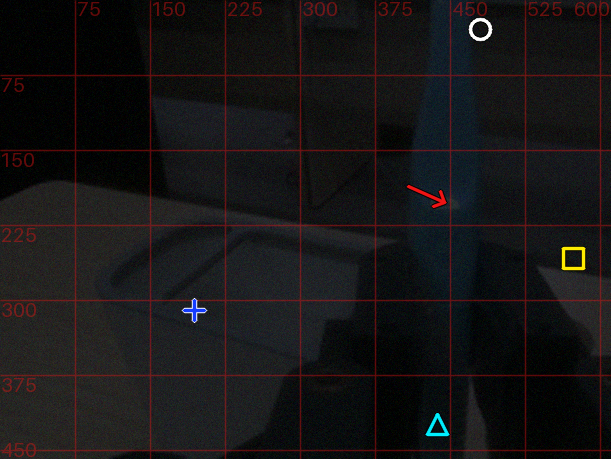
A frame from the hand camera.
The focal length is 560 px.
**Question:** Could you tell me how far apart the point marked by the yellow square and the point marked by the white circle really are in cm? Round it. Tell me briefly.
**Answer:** It's about 72 cm.

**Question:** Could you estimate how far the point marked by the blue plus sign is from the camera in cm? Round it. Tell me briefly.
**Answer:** Somewhere near 28 cm.

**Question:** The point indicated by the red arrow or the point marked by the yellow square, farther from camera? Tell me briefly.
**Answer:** That would be the point marked by the yellow square.

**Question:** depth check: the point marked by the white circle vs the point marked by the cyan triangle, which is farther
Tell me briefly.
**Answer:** The point marked by the white circle is more distant.

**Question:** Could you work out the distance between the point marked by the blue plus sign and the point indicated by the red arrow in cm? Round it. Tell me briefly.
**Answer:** Around 21 cm.

